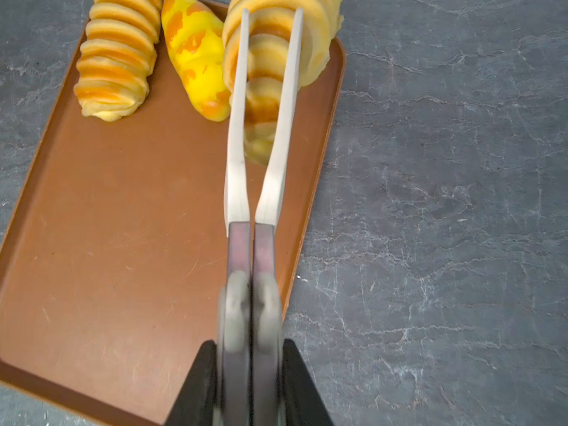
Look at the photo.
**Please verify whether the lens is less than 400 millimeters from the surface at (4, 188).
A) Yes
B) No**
A

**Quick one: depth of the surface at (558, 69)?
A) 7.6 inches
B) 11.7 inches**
B

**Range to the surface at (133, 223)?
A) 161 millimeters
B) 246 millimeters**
B

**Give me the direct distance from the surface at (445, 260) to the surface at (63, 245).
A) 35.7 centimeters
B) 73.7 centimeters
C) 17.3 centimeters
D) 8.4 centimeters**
A

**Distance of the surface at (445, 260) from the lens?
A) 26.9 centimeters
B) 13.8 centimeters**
A

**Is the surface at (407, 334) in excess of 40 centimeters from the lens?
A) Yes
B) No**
B

